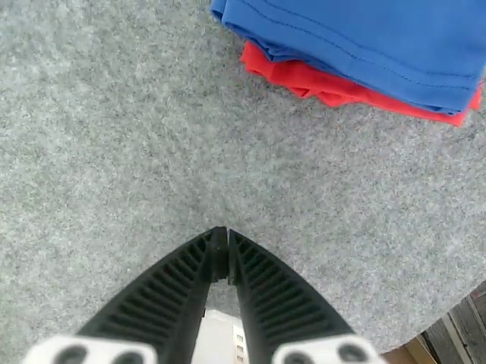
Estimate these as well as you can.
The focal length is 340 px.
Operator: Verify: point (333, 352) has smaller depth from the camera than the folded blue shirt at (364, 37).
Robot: Yes.
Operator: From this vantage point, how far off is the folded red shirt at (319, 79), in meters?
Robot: 0.203 meters.
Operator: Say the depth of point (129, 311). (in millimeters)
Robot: 87 millimeters.
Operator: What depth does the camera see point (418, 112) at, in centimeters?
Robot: 21.0 centimeters.
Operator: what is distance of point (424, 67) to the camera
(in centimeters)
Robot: 18.7 centimeters.
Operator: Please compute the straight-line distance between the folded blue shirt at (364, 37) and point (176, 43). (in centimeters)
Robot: 11.3 centimeters.
